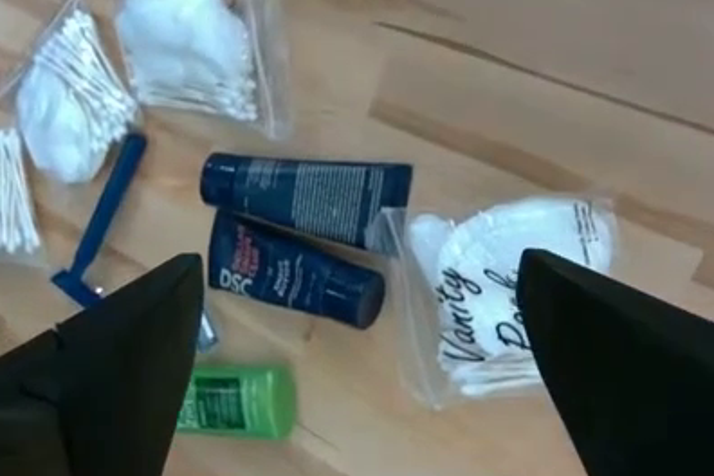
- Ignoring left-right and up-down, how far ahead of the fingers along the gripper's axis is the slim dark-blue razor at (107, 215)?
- 22.5 centimetres
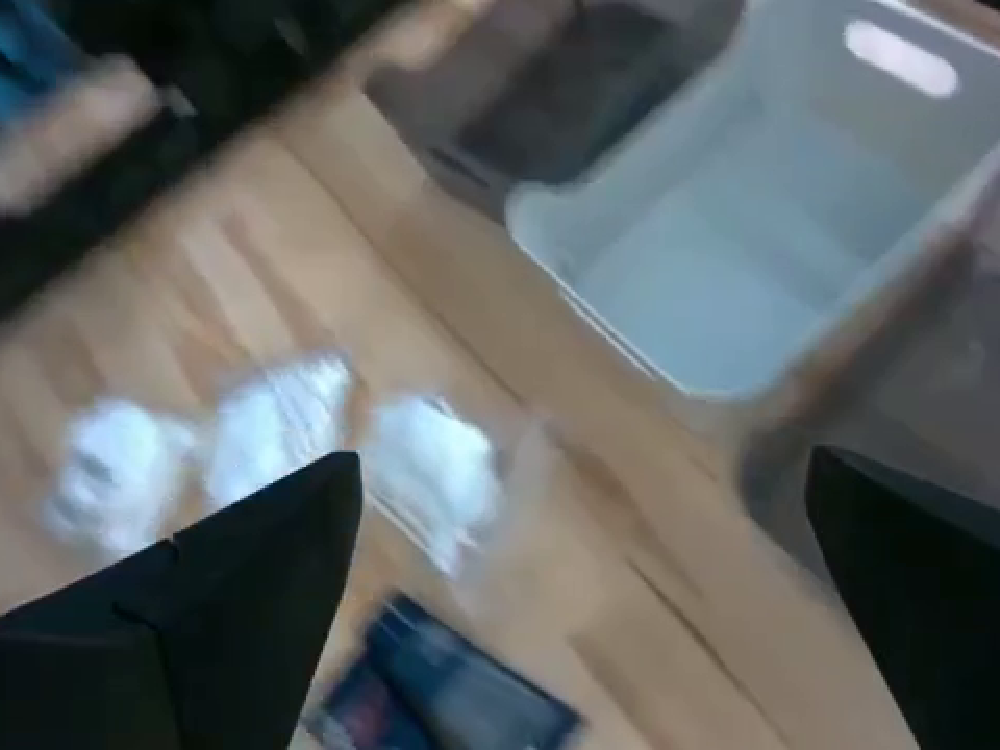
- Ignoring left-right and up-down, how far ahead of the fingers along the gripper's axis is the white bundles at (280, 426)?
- 23.1 centimetres
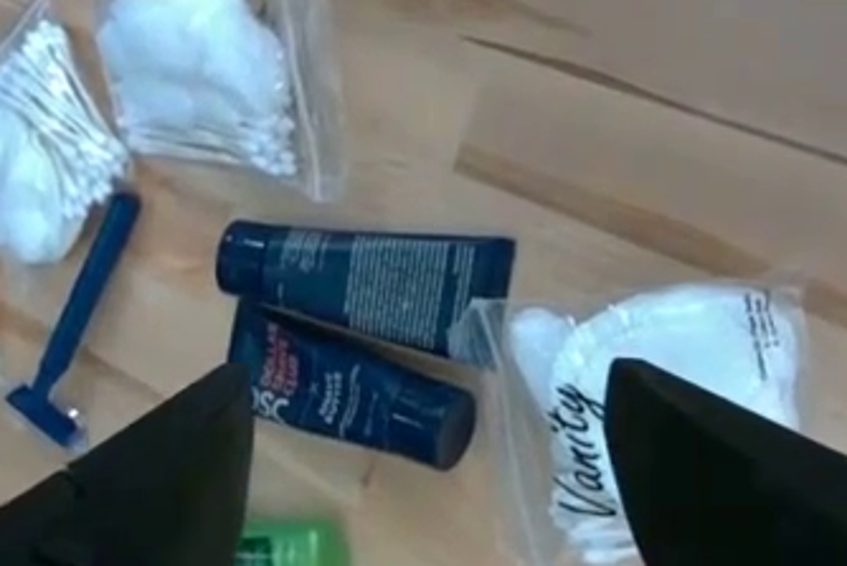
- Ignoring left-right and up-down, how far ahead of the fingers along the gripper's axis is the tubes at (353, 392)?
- 15.9 centimetres
